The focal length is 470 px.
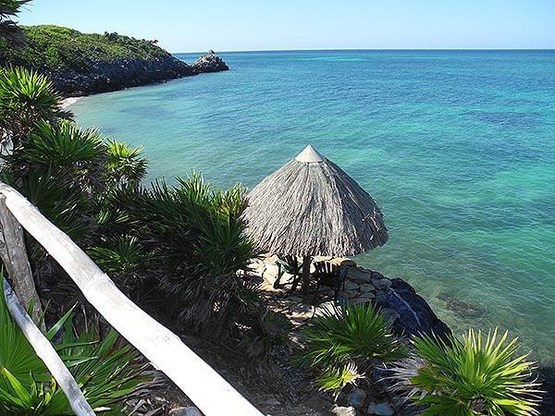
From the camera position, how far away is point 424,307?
7.50 meters

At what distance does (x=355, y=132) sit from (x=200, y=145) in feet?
28.2

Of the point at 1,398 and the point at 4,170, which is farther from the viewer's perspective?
the point at 4,170

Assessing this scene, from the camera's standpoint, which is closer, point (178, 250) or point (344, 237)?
point (178, 250)

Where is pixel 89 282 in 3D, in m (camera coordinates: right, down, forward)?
(-0.75, 0.30, 1.87)

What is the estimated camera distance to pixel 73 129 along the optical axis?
5.22 metres

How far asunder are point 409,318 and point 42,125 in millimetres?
5426

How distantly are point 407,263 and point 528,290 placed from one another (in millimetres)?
2498

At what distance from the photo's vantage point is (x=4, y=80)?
4992 millimetres

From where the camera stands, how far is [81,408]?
5.28 feet

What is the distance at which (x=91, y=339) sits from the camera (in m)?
2.59

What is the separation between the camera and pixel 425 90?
152 feet

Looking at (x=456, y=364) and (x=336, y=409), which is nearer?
(x=456, y=364)

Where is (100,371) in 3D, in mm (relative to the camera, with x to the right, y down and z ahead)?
(-843, 777, 2225)

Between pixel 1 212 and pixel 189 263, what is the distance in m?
2.87

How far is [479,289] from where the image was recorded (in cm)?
966

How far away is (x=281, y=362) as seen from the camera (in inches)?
225

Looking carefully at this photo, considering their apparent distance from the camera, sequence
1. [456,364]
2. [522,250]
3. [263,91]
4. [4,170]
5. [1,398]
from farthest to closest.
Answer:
[263,91], [522,250], [4,170], [456,364], [1,398]

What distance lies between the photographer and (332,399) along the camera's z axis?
5.17 meters

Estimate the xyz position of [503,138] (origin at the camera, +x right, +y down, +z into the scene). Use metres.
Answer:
(11.57, -3.57, 23.91)

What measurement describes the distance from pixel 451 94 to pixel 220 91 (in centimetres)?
2140

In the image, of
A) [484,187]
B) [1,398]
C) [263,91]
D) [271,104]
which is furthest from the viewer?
[263,91]

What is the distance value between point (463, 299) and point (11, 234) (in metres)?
8.59
